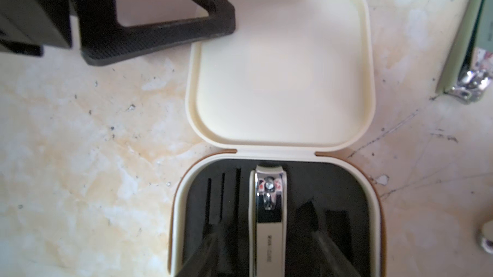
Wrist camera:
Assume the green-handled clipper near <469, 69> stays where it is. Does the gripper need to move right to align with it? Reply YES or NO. YES
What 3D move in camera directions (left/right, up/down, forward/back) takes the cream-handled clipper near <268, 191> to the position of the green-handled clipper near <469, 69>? right 11.3cm / up 6.2cm / forward 0.5cm
